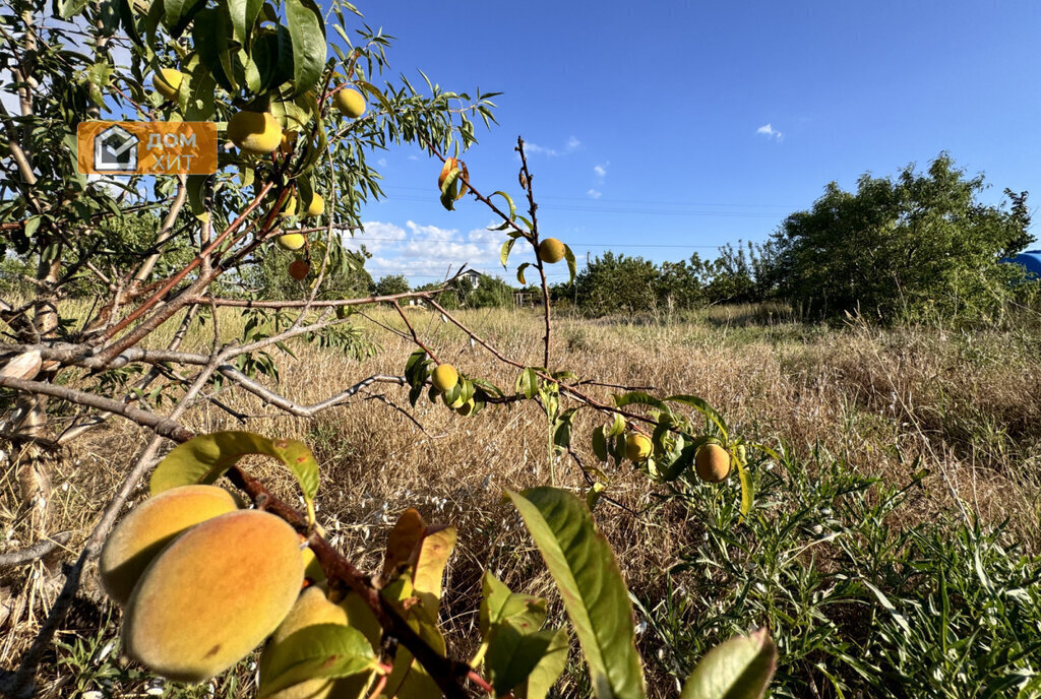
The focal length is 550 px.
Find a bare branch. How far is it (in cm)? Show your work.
Location: (296, 405)
Edges: (219, 370), (404, 385)
Size in the image = √((404 − 219)² + (385 − 370)²) = 186 px
Real size ≈ 32.3 cm
Depth = focal length × real size ÷ size in the image = 550 × 32.3 ÷ 186 = 95.5 cm
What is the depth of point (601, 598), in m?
0.378
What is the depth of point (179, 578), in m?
0.401
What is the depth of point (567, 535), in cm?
39.8
